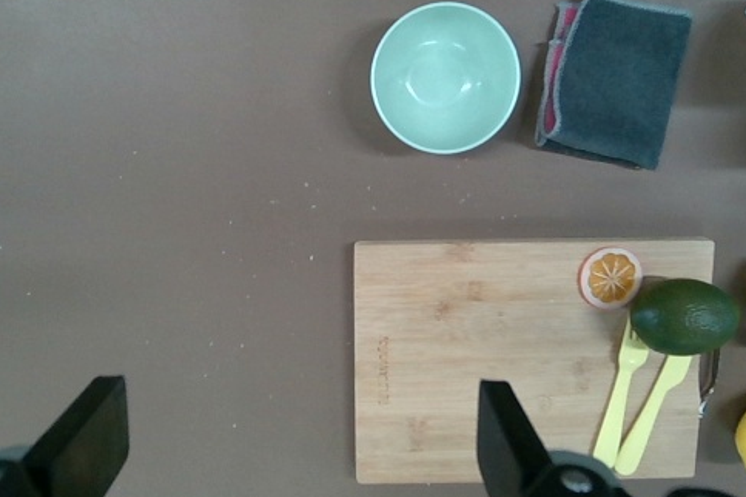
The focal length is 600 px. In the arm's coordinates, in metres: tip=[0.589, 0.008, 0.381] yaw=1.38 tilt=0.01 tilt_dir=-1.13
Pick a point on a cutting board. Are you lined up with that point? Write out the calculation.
Cutting board: pixel (452, 314)
Spot straight below the gripper: (334, 192)
Offset right in the image ≈ 0.106 m
Offset up in the image ≈ -0.112 m
Image right, in the arm's axes = (cos(yaw), sin(yaw)) = (cos(1.38), sin(1.38)) = (0.190, 0.982)
Image up, in the arm's axes = (-sin(yaw), cos(yaw)) = (-0.982, 0.190)
Move = offset right * image right + offset up * image up = 0.106 * (0.190, 0.982) + (-0.112) * (-0.982, 0.190) = (0.130, 0.083) m
Target = tip + move = (0.589, 0.008) + (0.130, 0.083) = (0.719, 0.091) m
Length of the move = sqrt(0.130^2 + 0.083^2) = 0.154 m
Lined up (within 0.02 m)? 0.154 >= 0.02, so no
